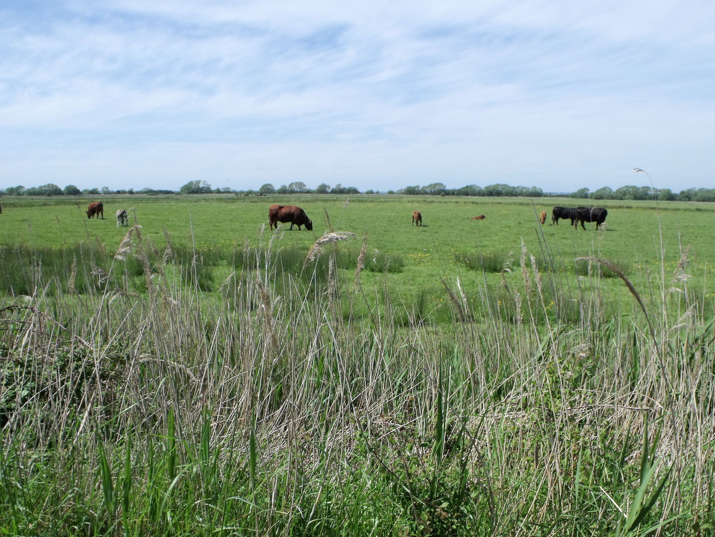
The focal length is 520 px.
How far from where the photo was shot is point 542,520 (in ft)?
7.44

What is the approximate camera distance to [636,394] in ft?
9.84

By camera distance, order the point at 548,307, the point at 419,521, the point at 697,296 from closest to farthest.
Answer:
1. the point at 419,521
2. the point at 697,296
3. the point at 548,307

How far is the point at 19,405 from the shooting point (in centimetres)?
264

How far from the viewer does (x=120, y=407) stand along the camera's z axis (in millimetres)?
2998

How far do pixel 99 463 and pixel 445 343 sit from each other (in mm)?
2943

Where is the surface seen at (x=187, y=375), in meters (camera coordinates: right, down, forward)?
(-1.01, 0.63, 3.08)

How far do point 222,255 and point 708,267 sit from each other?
14.2 meters

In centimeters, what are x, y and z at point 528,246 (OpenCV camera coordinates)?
(628, -79, 1904)

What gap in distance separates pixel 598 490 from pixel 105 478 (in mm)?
2146

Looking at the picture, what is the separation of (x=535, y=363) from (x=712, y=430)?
4.25 ft

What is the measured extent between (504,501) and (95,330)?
9.80ft

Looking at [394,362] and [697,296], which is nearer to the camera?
[394,362]

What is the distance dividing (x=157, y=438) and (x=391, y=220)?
31.2 m

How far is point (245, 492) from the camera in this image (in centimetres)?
220

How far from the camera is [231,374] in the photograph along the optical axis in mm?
3017

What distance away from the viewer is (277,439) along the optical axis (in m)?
2.81

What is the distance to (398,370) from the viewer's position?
3.89m

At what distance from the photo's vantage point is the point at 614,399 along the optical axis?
3.09 meters

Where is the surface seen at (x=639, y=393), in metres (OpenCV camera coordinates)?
(1.43, 0.64, 2.64)

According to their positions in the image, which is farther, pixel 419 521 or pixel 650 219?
pixel 650 219

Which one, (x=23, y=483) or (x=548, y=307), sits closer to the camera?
(x=23, y=483)

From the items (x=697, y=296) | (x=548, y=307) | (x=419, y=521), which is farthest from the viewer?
(x=548, y=307)
